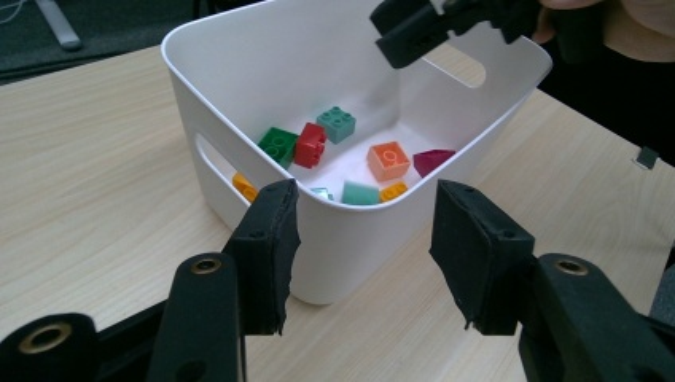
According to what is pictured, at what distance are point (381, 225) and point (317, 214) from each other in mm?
39

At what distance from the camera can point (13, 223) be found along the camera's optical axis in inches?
10.79

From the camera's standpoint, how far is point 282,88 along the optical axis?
324 millimetres

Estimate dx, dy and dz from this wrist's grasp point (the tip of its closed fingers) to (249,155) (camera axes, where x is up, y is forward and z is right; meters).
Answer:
(0.025, 0.058, -0.053)

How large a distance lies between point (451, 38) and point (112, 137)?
0.347m

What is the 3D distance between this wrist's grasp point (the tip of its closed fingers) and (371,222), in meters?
0.053

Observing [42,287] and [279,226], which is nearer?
[279,226]

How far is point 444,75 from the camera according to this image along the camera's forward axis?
35.2 centimetres

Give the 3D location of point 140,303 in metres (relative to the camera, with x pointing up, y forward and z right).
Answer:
(-0.082, 0.252, -0.144)

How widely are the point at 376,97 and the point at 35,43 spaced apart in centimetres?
166.6

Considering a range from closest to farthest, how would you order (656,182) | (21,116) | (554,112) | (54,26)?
(21,116) → (656,182) → (554,112) → (54,26)

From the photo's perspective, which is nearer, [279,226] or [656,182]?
[279,226]

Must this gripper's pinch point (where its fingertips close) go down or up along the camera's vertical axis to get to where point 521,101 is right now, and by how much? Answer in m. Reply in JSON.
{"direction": "up", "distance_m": 0.067}

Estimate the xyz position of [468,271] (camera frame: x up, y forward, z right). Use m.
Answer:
(-0.018, 0.078, 0.030)

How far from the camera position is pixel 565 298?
0.057m

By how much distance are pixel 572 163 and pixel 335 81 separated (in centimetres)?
31.7

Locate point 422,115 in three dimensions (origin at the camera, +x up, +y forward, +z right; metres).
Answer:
(0.086, 0.392, 0.097)

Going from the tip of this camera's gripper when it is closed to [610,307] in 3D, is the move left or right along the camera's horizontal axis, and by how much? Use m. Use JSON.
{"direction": "right", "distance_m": 0.034}

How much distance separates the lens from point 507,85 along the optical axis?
312 millimetres

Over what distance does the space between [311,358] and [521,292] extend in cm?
21.2

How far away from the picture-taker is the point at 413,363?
257 mm

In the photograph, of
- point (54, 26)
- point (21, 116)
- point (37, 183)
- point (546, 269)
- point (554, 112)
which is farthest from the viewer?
point (54, 26)

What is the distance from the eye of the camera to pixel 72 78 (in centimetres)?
38.4

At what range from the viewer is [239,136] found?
0.167m

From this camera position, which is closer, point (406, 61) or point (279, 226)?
point (279, 226)

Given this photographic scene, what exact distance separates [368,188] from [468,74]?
313 mm

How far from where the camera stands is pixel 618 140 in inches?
19.08
